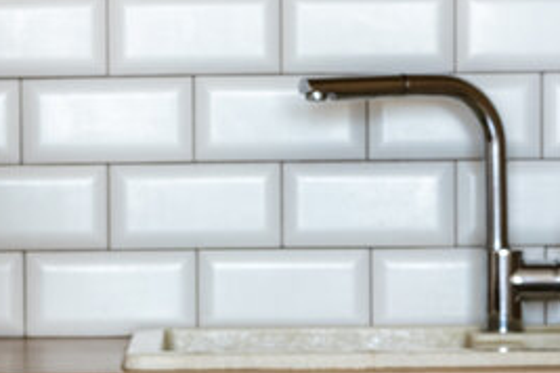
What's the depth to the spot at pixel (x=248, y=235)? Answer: Approximately 110.7 in.
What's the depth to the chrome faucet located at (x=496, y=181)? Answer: Approximately 106.0 in.
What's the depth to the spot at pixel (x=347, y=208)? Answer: Approximately 110.3 in.
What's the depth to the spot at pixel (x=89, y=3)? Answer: Approximately 111.2 in.
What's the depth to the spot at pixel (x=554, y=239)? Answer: Approximately 109.7 in.
